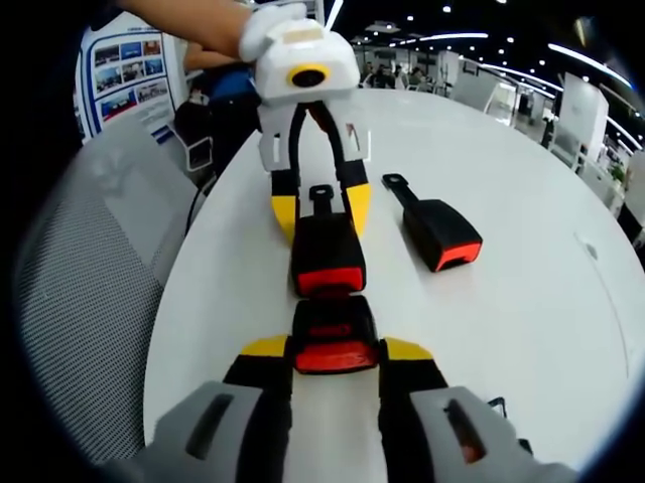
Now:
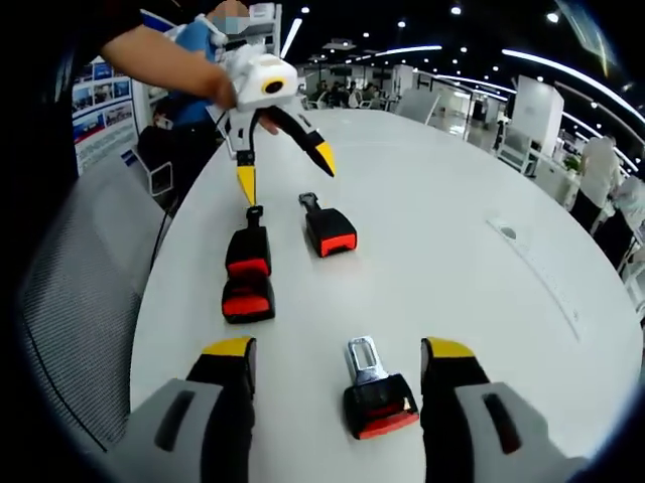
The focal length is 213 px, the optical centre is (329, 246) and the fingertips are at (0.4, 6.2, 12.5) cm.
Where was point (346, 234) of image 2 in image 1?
[471, 244]
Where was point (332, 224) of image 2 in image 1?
[450, 227]
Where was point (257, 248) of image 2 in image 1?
[342, 247]
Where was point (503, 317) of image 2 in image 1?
out of view
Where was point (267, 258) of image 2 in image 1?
[363, 265]
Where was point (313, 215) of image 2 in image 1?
[417, 208]
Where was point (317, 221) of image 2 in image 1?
[428, 219]
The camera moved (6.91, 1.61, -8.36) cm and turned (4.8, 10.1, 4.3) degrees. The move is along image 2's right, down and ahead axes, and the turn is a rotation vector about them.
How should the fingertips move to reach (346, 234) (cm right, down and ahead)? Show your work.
Match in image 1: (471, 244)
Lens distortion: too large to triangulate
Estimated depth ≈ 24.9 cm
Right of the camera = (x − centre x) × depth ÷ focal length = (346 − 329) × 24.9 ÷ 213 = 2.0 cm
Down from the camera = (y − centre y) × depth ÷ focal length = (234 − 246) × 24.9 ÷ 213 = -1.4 cm
Offset = (right, down, depth) − fingertips = (2.0, -1.4, 24.9) − (0.4, 6.2, 12.5) = (1.6, -7.6, 12.4) cm
Is that point where the fingertips would close? no
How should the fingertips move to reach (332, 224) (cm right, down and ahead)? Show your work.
Match in image 1: (450, 227)
Lens distortion: too large to triangulate
Estimated depth ≈ 25.9 cm
Right of the camera = (x − centre x) × depth ÷ focal length = (332 − 329) × 25.9 ÷ 213 = 0.4 cm
Down from the camera = (y − centre y) × depth ÷ focal length = (224 − 246) × 25.9 ÷ 213 = -2.7 cm
Offset = (right, down, depth) − fingertips = (0.4, -2.7, 25.9) − (0.4, 6.2, 12.5) = (0.0, -8.9, 13.4) cm
Is that point where the fingertips would close? no
